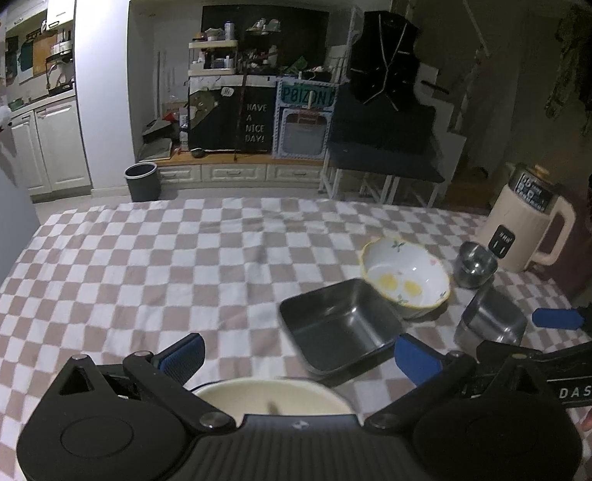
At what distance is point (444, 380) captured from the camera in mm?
70

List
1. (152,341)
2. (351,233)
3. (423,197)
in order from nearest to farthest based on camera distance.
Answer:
(152,341) → (351,233) → (423,197)

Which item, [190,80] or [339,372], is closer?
[339,372]

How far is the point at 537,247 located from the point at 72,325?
0.87 meters

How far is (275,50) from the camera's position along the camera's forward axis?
5.702 feet

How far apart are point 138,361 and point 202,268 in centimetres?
35.5

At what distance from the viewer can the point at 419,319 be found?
39.0 centimetres

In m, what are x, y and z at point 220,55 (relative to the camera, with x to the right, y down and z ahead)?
(-0.521, -1.305, 1.663)

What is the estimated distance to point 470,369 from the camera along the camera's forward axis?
0.246 feet

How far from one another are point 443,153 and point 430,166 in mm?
345

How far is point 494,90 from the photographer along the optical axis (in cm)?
192.5

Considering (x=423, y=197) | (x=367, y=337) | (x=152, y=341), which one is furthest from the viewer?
(x=423, y=197)

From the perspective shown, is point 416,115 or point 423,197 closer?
point 416,115

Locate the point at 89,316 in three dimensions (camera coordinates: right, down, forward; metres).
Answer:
(-0.292, 0.099, 0.319)

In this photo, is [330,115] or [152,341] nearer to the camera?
[152,341]

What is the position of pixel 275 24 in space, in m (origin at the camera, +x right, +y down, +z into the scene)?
(-0.144, -1.472, 1.547)

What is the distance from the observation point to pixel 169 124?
2.04 meters

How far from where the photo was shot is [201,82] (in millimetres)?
1718

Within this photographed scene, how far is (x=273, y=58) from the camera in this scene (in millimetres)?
1769

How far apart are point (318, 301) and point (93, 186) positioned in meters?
2.36

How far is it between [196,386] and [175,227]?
0.31 meters

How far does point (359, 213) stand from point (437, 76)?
6.257 ft

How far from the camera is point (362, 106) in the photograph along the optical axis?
5.976ft
